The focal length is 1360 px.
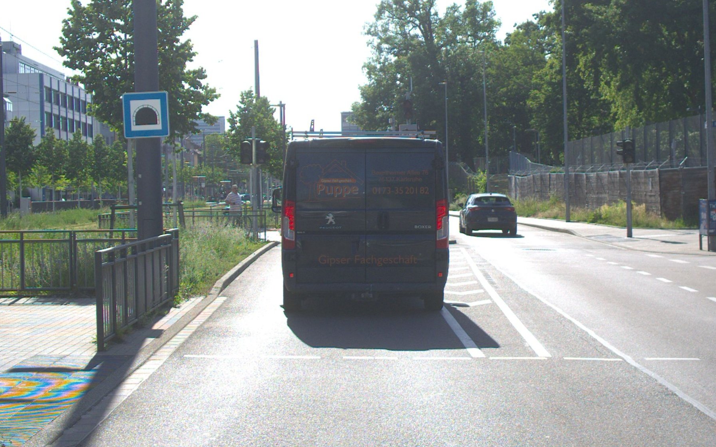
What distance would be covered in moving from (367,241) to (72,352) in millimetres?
4136

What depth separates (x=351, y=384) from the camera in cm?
1096

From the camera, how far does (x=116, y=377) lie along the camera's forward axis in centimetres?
1105

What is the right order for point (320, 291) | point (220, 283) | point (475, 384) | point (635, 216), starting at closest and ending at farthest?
point (475, 384) → point (320, 291) → point (220, 283) → point (635, 216)

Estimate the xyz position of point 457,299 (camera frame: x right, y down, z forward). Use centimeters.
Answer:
(140, 106, 1910)

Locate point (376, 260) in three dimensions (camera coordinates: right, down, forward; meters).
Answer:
(0.21, 0.43, 15.83)

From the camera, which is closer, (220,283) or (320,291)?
(320,291)

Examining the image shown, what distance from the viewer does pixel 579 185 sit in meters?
58.2

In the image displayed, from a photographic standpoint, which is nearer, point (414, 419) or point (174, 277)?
point (414, 419)

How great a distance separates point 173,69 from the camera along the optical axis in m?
27.8

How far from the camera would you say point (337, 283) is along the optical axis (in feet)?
51.9

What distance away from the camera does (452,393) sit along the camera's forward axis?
10535mm

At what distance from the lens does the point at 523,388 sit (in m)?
10.8

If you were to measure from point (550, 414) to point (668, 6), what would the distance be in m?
58.0

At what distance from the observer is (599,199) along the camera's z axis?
207ft

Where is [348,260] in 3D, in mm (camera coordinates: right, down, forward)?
(-108, 426, 15810)

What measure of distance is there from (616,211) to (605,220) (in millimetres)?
2066

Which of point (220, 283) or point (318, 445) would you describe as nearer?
point (318, 445)

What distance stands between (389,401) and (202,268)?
11.0 m

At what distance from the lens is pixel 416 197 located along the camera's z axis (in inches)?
622

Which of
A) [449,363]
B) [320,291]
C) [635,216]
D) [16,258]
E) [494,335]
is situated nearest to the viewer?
[449,363]

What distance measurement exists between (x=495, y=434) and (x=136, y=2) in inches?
796

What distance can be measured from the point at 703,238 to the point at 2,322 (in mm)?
28550
